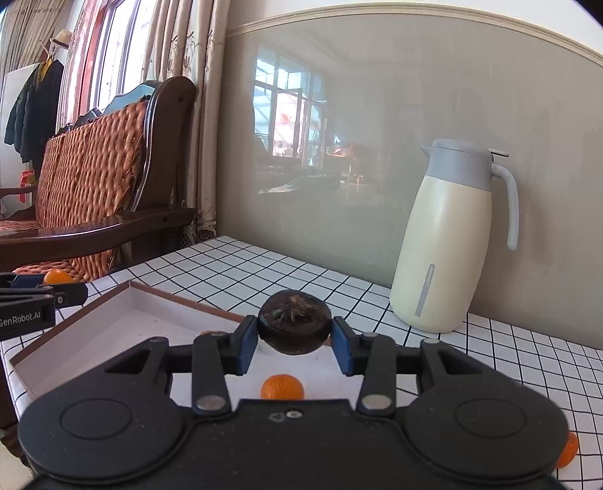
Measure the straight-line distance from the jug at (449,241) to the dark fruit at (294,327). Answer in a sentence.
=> The dark fruit at (294,327) lies at a distance from the jug at (449,241) of about 28.9 cm.
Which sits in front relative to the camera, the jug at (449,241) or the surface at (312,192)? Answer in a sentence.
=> Weighing the jug at (449,241) against the surface at (312,192) for camera distance, the nearer is the jug at (449,241).
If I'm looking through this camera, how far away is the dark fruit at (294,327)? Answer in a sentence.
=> From the viewpoint of this photo, the dark fruit at (294,327) is 13.6 cm away.
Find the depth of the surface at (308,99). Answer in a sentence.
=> The surface at (308,99) appears at a camera distance of 53.1 cm.
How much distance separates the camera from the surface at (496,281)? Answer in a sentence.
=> The depth of the surface at (496,281) is 42.1 cm.
